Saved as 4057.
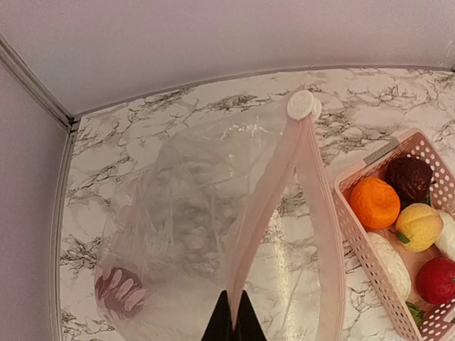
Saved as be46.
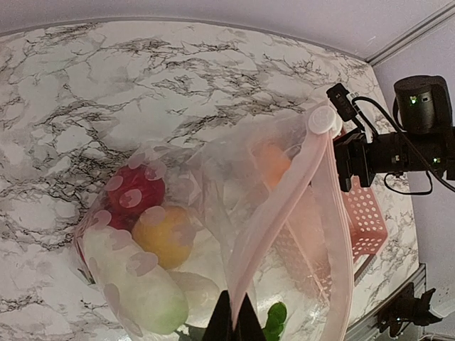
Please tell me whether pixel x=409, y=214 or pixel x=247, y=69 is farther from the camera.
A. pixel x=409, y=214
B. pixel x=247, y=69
A
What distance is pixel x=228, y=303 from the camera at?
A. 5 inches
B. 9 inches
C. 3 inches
C
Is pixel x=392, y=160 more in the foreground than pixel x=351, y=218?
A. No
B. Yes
B
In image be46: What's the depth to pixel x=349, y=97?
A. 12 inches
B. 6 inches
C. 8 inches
A
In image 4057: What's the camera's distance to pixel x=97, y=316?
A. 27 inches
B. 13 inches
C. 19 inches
B
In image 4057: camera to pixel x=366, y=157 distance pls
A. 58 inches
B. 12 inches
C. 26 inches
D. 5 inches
B
